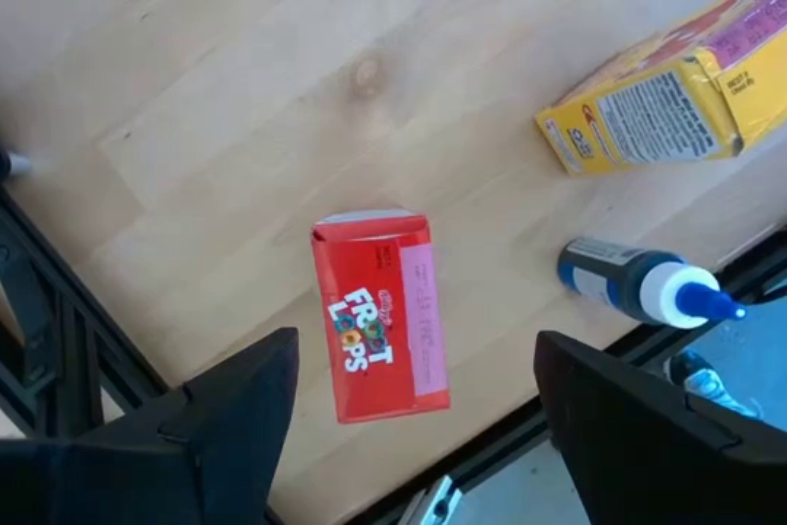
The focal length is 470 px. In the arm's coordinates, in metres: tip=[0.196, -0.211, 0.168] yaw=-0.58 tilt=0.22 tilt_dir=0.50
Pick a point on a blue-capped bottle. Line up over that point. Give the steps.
Blue-capped bottle: pixel (644, 282)
Going straight down, the gripper lands at: (385, 299)
Offset right in the image ≈ 0.121 m
Offset up in the image ≈ -0.003 m
Image right, in the arm's axes = (cos(yaw), sin(yaw)) = (cos(-0.58), sin(-0.58)) = (0.836, -0.548)
Image up, in the arm's axes = (-sin(yaw), cos(yaw)) = (0.548, 0.836)
Move = offset right · image right + offset up · image up = 0.121 · (0.836, -0.548) + (-0.003) · (0.548, 0.836) = (0.100, -0.069) m
Goal = tip + move = (0.196, -0.211) + (0.100, -0.069) = (0.296, -0.280) m
Distance to move = √(0.100² + (-0.069)²) = 0.121 m
Already lined up (within 0.02 m)? 0.121 ≥ 0.02, so no
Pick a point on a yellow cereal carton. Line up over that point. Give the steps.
Yellow cereal carton: pixel (709, 85)
Going straight down, the gripper lands at: (385, 299)
Offset right in the image ≈ 0.110 m
Offset up in the image ≈ 0.071 m
Image right, in the arm's axes = (cos(yaw), sin(yaw)) = (cos(-0.58), sin(-0.58)) = (0.836, -0.548)
Image up, in the arm's axes = (-sin(yaw), cos(yaw)) = (0.548, 0.836)
Move = offset right · image right + offset up · image up = 0.110 · (0.836, -0.548) + 0.071 · (0.548, 0.836) = (0.131, -0.001) m
Goal = tip + move = (0.196, -0.211) + (0.131, -0.001) = (0.327, -0.212) m
Distance to move = √(0.131² + (-0.001)²) = 0.131 m
Already lined up (within 0.02 m)? 0.131 ≥ 0.02, so no
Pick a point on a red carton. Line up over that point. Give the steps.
Red carton: pixel (372, 245)
Going straight down, the gripper lands at: (385, 299)
Offset right in the image ≈ -0.003 m
Offset up in the image ≈ 0.018 m
Image right, in the arm's axes = (cos(yaw), sin(yaw)) = (cos(-0.58), sin(-0.58)) = (0.836, -0.548)
Image up, in the arm's axes = (-sin(yaw), cos(yaw)) = (0.548, 0.836)
Move = offset right · image right + offset up · image up = -0.003 · (0.836, -0.548) + 0.018 · (0.548, 0.836) = (0.007, 0.017) m
Goal = tip + move = (0.196, -0.211) + (0.007, 0.017) = (0.203, -0.194) m
Distance to move = √(0.007² + 0.017²) = 0.018 m
Already lined up (within 0.02 m)? 0.018 < 0.02, so yes
